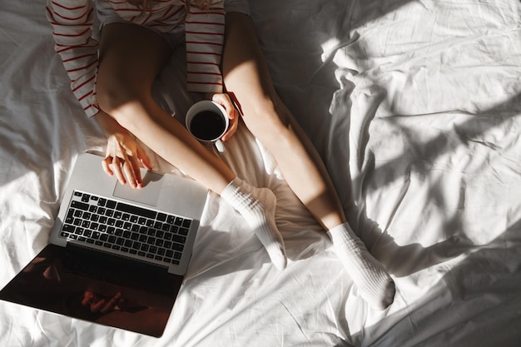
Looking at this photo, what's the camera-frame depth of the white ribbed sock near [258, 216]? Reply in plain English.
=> The white ribbed sock near [258, 216] sits about 158 cm away.
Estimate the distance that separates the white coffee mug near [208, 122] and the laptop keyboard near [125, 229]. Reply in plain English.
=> Roughly 30 cm in a straight line.
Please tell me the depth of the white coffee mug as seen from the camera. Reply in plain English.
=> Depth: 164 cm.
